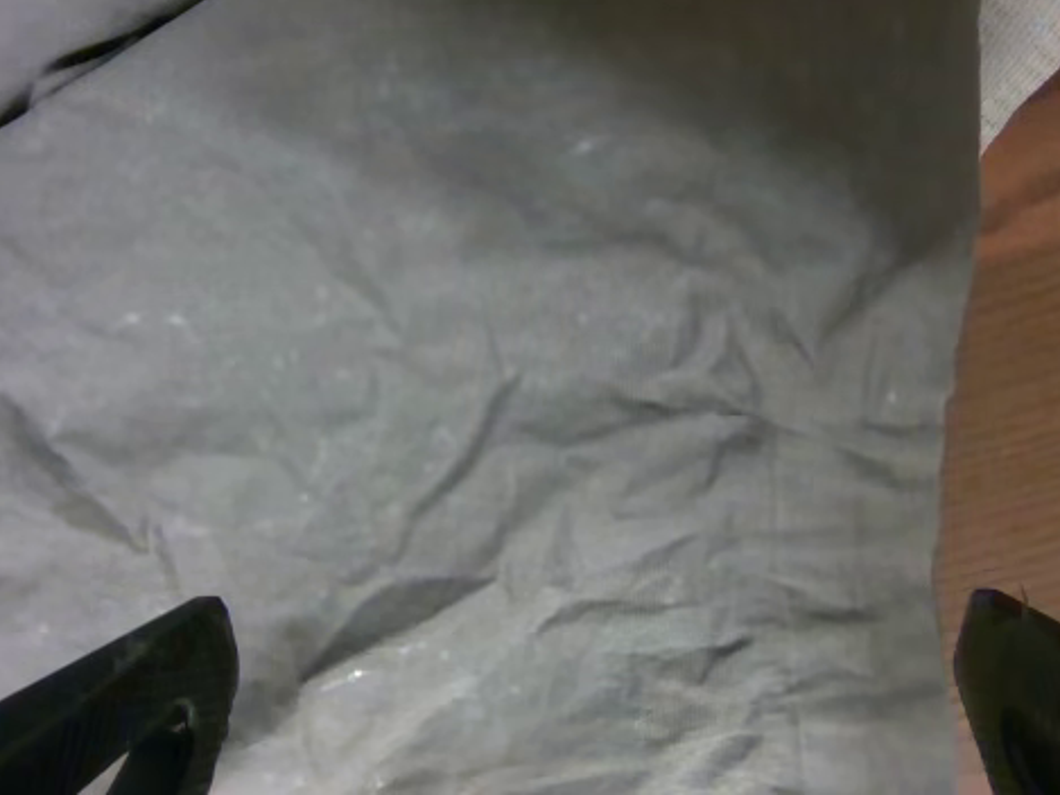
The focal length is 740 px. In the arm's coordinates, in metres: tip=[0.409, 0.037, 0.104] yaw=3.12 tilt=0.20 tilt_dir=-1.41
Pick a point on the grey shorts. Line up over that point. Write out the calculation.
Grey shorts: at (507, 389)
Where the gripper would land: (607, 413)
Gap right in the image ≈ -0.028 m
Gap up in the image ≈ 0.007 m
Image right, in the arm's axes = (cos(yaw), sin(yaw)) = (cos(3.12), sin(3.12)) = (-1.000, 0.022)
Image up, in the arm's axes = (-sin(yaw), cos(yaw)) = (-0.022, -1.000)
Move = gap right * image right + gap up * image up = -0.028 * (-1.000, 0.022) + 0.007 * (-0.022, -1.000) = (0.028, -0.008) m
New position = tip + move = (0.409, 0.037) + (0.028, -0.008) = (0.437, 0.029) m
Length of the move = sqrt(0.028^2 + (-0.008)^2) = 0.029 m
Lined up before moving (within 0.02 m)? 0.029 >= 0.02, so no
